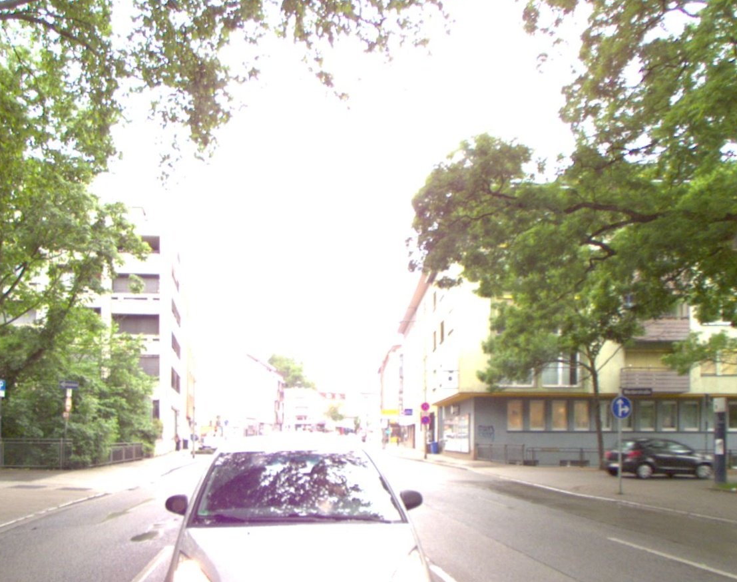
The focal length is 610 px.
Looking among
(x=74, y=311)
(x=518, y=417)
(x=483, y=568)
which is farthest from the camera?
(x=518, y=417)

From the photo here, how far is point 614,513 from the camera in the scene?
519 inches

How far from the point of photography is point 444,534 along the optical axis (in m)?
9.47

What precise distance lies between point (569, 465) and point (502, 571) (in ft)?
77.4

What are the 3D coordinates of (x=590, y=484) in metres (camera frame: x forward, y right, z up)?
(20.65, 7.33, -6.50)

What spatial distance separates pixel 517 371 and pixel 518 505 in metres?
13.0

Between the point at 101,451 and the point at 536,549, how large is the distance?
20245mm

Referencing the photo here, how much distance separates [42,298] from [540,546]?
73.7ft

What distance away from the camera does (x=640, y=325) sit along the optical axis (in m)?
30.0

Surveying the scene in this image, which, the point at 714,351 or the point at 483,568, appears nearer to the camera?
the point at 483,568

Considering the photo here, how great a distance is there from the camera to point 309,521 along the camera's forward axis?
4681mm

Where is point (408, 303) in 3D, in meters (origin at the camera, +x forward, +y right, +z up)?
(68.69, 3.93, -1.79)

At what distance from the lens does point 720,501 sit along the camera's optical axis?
14975 mm

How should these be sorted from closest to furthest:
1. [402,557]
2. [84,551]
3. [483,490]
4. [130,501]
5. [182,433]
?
[402,557] < [84,551] < [130,501] < [483,490] < [182,433]

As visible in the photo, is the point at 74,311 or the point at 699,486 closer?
the point at 699,486

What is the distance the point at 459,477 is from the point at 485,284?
22.9 ft

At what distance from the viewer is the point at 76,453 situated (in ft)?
71.6

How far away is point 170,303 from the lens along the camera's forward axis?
48.3 metres

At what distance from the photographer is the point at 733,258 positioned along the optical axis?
1986 centimetres

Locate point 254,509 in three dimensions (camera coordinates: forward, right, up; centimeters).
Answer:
(505, -100, -191)

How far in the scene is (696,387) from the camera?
3680 centimetres

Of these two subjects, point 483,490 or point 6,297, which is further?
point 6,297

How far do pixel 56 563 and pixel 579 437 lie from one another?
3370 cm
